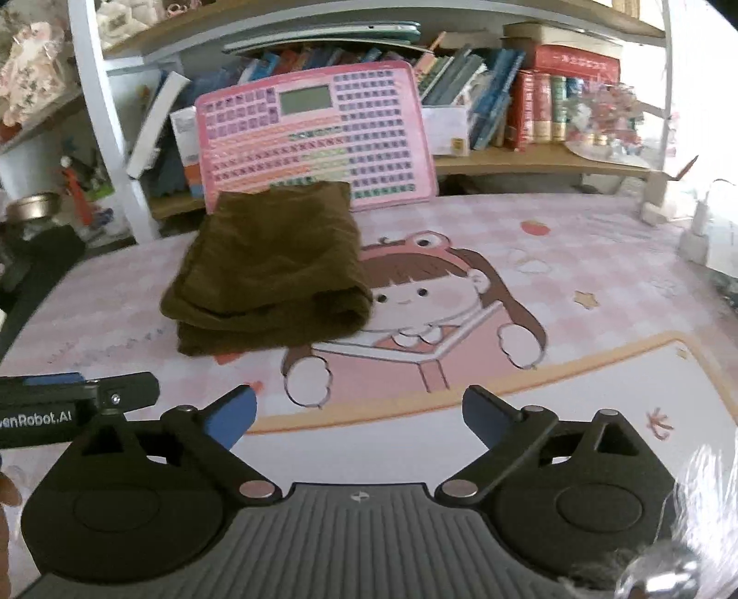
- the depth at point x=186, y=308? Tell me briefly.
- It's 25.2 cm away.
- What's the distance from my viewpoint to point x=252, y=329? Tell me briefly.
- Its depth is about 25.6 cm.
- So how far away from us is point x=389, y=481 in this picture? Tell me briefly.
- That's 17.7 cm.
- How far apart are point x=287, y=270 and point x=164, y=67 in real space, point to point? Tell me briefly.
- approx 63.2 cm
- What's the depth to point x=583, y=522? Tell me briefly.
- Close to 4.0 cm.
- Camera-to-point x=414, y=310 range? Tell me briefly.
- Somewhere near 28.4 cm.
